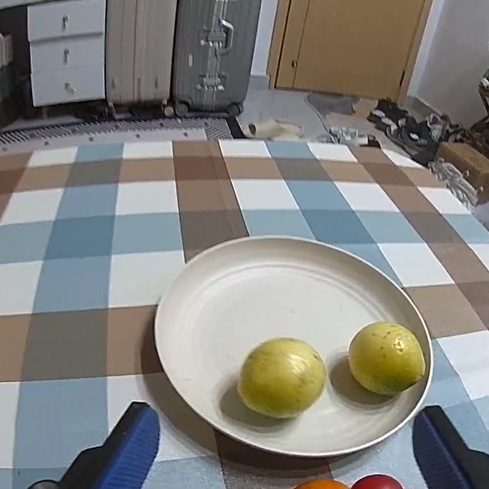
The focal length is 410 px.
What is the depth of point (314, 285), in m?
0.343
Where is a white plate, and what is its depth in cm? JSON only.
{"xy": [243, 293], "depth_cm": 32.2}
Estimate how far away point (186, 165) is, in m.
0.470
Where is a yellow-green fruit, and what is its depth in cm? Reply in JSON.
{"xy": [283, 374], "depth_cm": 22.4}
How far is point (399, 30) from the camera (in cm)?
203.0
